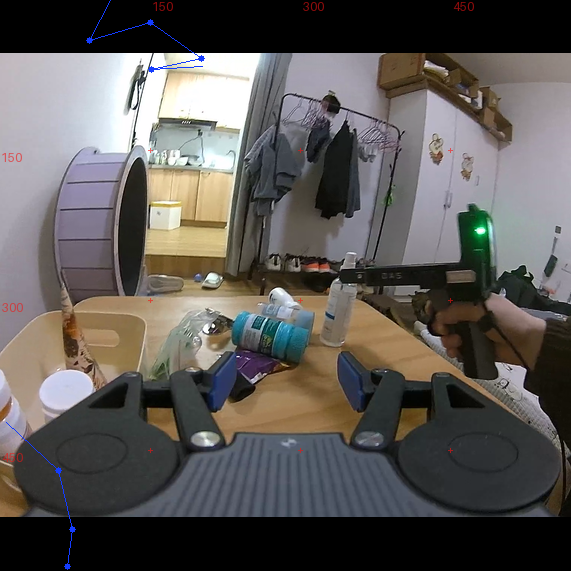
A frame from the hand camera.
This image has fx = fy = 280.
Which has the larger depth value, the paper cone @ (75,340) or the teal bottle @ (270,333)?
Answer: teal bottle
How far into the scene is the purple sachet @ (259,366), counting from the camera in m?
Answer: 0.31
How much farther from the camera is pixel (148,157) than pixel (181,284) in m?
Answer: 1.06
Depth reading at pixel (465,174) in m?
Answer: 1.97
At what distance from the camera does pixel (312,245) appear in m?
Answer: 2.28
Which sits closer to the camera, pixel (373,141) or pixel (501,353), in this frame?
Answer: pixel (501,353)
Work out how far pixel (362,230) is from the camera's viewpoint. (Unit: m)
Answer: 2.38
